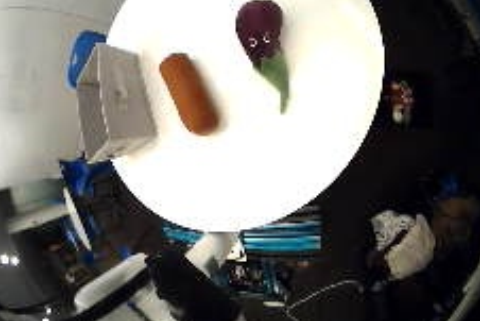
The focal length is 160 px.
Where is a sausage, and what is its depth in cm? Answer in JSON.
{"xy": [190, 92], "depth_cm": 31.5}
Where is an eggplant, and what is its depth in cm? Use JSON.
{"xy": [262, 41], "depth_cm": 24.6}
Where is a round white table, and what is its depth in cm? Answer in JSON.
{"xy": [241, 192], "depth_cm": 36.9}
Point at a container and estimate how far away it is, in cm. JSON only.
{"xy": [115, 103], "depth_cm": 36.9}
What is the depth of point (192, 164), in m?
0.425
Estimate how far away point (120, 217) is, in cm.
238.4
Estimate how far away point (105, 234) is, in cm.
276.6
